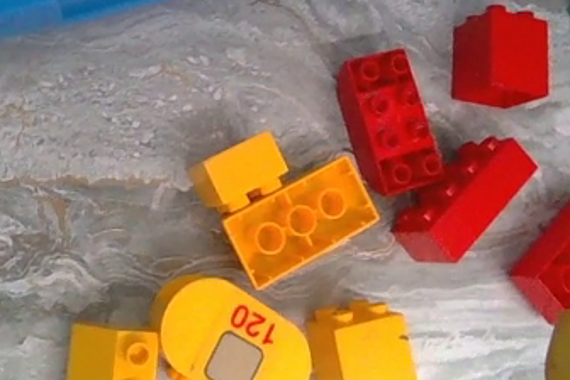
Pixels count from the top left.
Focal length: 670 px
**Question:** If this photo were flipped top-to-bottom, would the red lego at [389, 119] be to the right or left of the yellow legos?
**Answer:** right

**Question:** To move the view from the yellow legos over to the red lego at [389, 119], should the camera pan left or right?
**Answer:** right

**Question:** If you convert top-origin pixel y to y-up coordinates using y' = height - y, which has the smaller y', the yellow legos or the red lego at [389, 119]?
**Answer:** the yellow legos

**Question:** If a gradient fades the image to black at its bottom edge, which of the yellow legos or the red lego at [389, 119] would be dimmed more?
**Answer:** the yellow legos

